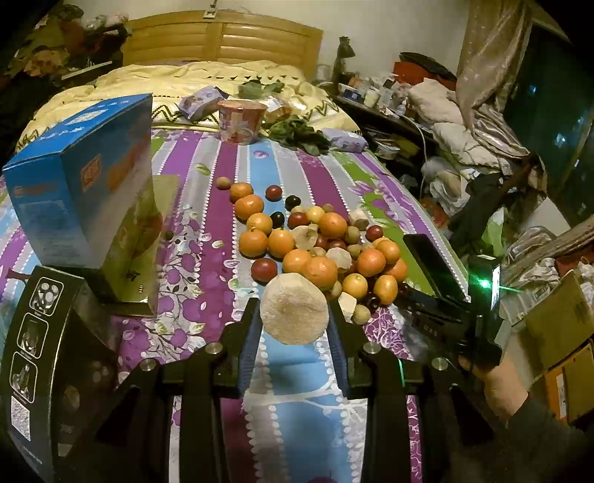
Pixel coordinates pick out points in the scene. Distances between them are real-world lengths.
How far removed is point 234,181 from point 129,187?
243 millimetres

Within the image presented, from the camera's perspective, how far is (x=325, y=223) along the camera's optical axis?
1.053 feet

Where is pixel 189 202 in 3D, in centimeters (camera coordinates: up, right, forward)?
(6.9, -16.1, 31.4)

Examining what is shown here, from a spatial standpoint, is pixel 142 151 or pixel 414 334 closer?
pixel 142 151

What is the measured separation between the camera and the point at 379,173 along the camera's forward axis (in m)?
0.589

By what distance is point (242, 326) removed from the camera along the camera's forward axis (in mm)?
91

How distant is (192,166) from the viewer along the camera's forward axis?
40.6 centimetres

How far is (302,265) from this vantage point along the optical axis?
0.903 ft

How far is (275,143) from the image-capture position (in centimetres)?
57.8

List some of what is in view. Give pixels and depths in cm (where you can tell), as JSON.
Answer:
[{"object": "pink cup", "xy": [241, 120], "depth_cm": 47.9}, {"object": "wooden headboard", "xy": [222, 41]}, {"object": "cream quilt", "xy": [193, 80], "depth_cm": 72.9}, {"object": "black tray", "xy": [432, 265], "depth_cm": 36.3}, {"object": "black box", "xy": [37, 334]}]

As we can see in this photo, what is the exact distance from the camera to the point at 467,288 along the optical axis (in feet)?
1.151

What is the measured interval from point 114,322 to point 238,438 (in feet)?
0.541

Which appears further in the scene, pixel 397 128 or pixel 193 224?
pixel 397 128

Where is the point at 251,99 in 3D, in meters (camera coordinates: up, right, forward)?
(0.507, -0.154, 0.651)

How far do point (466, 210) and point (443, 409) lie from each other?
1289 mm

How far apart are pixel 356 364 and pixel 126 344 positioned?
0.224m

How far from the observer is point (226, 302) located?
0.788 ft

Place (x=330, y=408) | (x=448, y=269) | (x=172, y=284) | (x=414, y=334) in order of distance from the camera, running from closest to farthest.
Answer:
1. (x=330, y=408)
2. (x=172, y=284)
3. (x=414, y=334)
4. (x=448, y=269)
